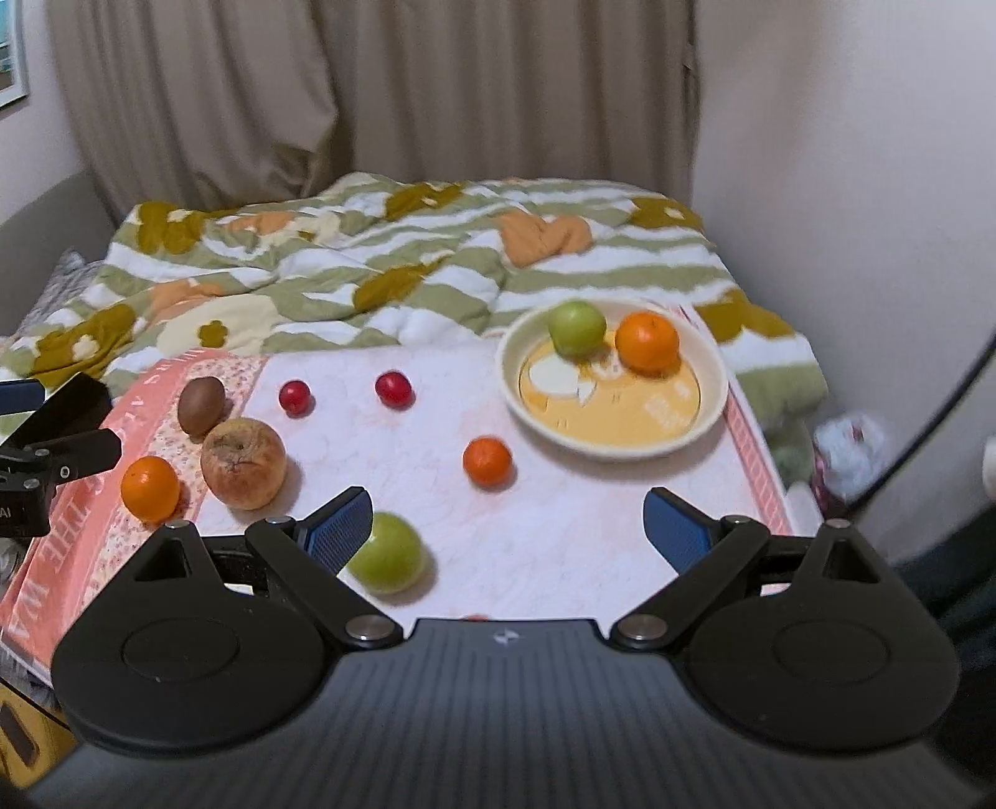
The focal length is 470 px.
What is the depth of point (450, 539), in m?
0.310
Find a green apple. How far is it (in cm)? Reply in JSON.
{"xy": [577, 328], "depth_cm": 41.0}
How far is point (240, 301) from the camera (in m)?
0.832
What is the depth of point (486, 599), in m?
0.276
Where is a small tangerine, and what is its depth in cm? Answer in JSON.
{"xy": [489, 461], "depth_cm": 32.8}
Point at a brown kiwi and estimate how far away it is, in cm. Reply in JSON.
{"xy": [201, 397], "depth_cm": 37.7}
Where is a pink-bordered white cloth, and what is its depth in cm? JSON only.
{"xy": [561, 536], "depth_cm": 30.8}
